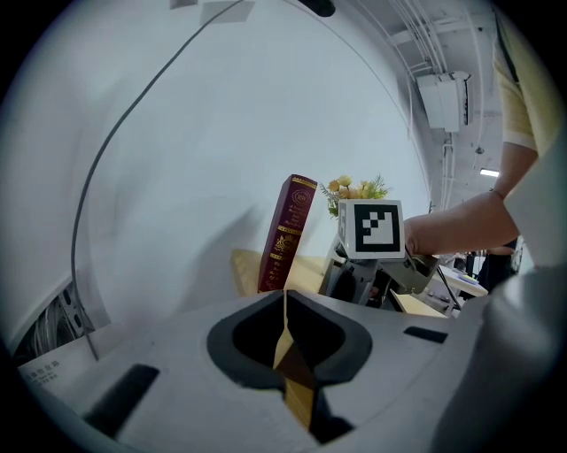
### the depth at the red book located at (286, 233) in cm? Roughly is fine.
20 centimetres.

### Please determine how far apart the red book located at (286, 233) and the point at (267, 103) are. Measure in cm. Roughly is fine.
42 centimetres.

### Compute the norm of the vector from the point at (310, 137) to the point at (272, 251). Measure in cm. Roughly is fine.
43 centimetres.

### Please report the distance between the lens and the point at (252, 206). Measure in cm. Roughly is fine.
38 centimetres.

